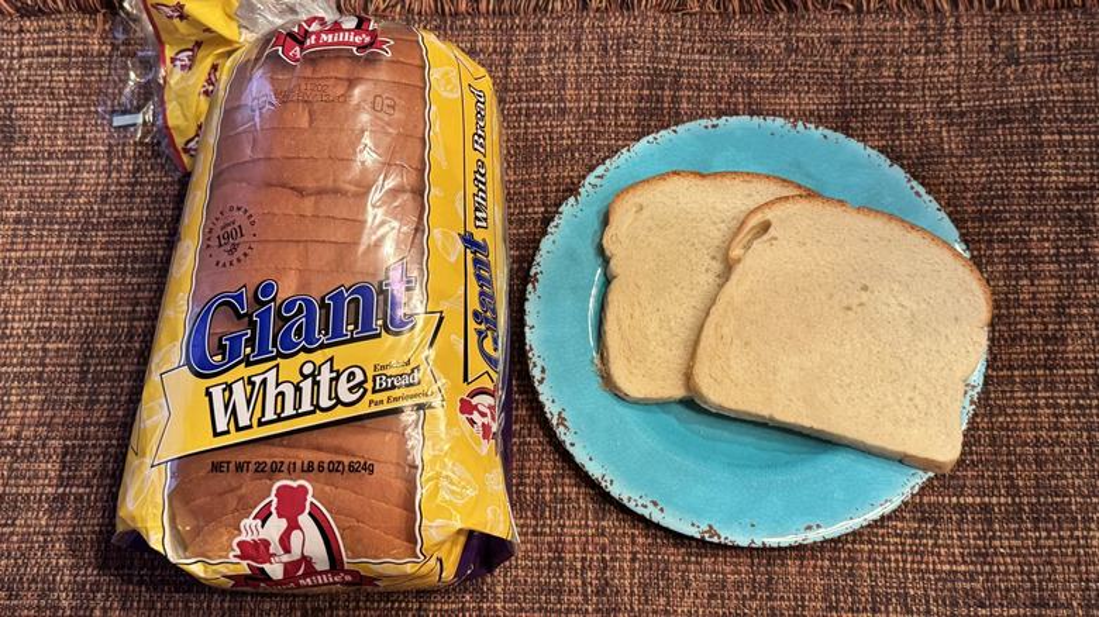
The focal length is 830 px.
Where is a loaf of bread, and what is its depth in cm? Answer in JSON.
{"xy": [334, 321], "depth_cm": 35.0}
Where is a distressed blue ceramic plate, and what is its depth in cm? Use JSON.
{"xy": [692, 438], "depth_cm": 42.3}
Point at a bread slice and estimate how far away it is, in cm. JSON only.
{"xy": [846, 330], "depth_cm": 42.1}
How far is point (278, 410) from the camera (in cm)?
34.1
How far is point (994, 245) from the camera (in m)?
0.467
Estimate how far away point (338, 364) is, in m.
0.346
